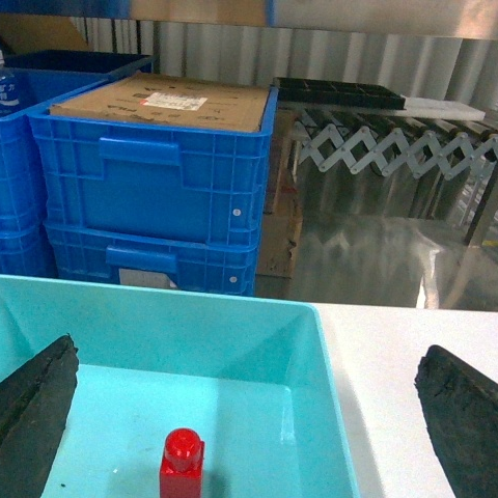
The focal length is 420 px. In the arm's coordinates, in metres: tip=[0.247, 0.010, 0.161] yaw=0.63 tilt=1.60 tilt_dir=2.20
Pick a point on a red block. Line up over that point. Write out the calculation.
Red block: at (181, 465)
Where the gripper would land: below the image
Gap right in the image ≈ -0.025 m
Gap up in the image ≈ 0.112 m
Image right, in the arm's axes = (cos(yaw), sin(yaw)) = (cos(0.63), sin(0.63)) = (0.808, 0.589)
Image up, in the arm's axes = (-sin(yaw), cos(yaw)) = (-0.589, 0.808)
Move = gap right · image right + gap up · image up = -0.025 · (0.808, 0.589) + 0.112 · (-0.589, 0.808) = (-0.086, 0.076) m
Goal = tip + move = (0.247, 0.010) + (-0.086, 0.076) = (0.161, 0.086) m
Distance to move = √((-0.086)² + 0.076²) = 0.115 m
Lined up to begin with (within 0.02 m)? 0.115 ≥ 0.02, so no
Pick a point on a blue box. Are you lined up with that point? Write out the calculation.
Blue box: at (307, 343)
Where the gripper would land: below the image
Gap right in the image ≈ 0.082 m
Gap up in the image ≈ 0.218 m
Image right, in the arm's axes = (cos(yaw), sin(yaw)) = (cos(0.63), sin(0.63)) = (0.808, 0.589)
Image up, in the arm's axes = (-sin(yaw), cos(yaw)) = (-0.589, 0.808)
Move = gap right · image right + gap up · image up = 0.082 · (0.808, 0.589) + 0.218 · (-0.589, 0.808) = (-0.062, 0.224) m
Goal = tip + move = (0.247, 0.010) + (-0.062, 0.224) = (0.185, 0.234) m
Distance to move = √((-0.062)² + 0.224²) = 0.232 m
Lined up (within 0.02 m)? 0.232 ≥ 0.02, so no
